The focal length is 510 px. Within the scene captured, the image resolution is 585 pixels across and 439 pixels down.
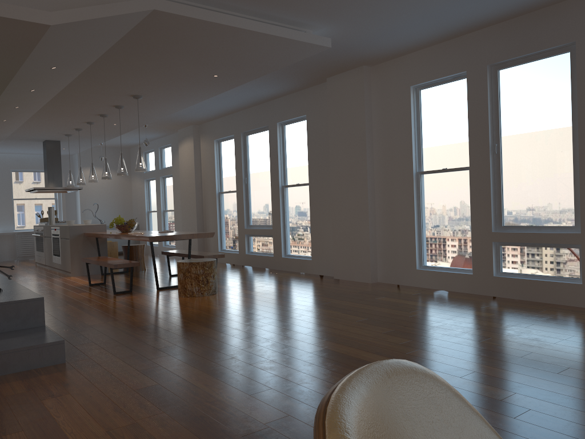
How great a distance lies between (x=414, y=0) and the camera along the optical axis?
4.34 meters

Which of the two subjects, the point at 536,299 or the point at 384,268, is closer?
the point at 536,299

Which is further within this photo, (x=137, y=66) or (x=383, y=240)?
(x=383, y=240)

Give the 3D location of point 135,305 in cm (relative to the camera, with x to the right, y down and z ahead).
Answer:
(-168, 92, 541)

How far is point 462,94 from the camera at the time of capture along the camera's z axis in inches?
215

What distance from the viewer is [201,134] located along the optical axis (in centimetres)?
1003

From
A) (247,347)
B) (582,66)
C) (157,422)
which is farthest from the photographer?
(582,66)

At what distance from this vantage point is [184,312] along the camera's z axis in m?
4.91

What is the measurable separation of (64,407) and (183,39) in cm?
325

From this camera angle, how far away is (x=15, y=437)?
7.37 ft

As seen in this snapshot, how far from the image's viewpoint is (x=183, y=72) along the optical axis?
5.64 meters

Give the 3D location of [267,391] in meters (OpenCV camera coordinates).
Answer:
(-0.13, 0.92, 2.69)

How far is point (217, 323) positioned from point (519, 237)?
297 centimetres

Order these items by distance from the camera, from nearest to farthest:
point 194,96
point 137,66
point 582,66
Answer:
1. point 582,66
2. point 137,66
3. point 194,96

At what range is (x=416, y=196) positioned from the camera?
592cm

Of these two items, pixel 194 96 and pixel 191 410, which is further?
pixel 194 96

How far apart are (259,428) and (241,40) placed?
3536 millimetres

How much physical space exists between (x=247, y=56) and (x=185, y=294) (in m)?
2.72

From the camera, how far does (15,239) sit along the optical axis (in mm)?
12094

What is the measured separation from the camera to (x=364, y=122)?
6303 millimetres

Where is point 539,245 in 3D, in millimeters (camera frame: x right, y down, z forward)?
(2344, 247, 4805)

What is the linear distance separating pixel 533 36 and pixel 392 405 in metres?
4.93

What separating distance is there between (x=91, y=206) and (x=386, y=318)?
33.5 ft
